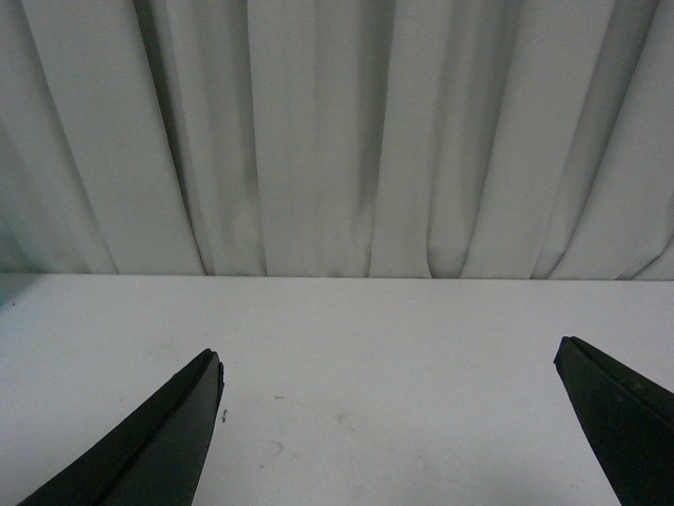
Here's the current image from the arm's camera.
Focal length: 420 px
1. Please tell me the depth of the spot at pixel (202, 449) as seen from the camera. Tell me briefly.
Close to 9.1 cm.
2. Estimate the distance between the camera and the spot at pixel (551, 323). Tell me briefly.
The depth is 50.9 cm.
3. I'm trying to tell which is farther from the camera, the spot at pixel (26, 101) or the spot at pixel (480, 489). Tell me briefly.
The spot at pixel (26, 101) is deeper.
4. What's the camera depth reading for the spot at pixel (429, 156)? Tell me briefly.
That's 46.5 cm.
5. Is the spot at pixel (24, 112) less than 90 cm from the camera? Yes or no?
Yes.
6. How far into the scene is the spot at pixel (212, 216), counting from the camera? Tell me briefly.
Looks like 52.7 cm.
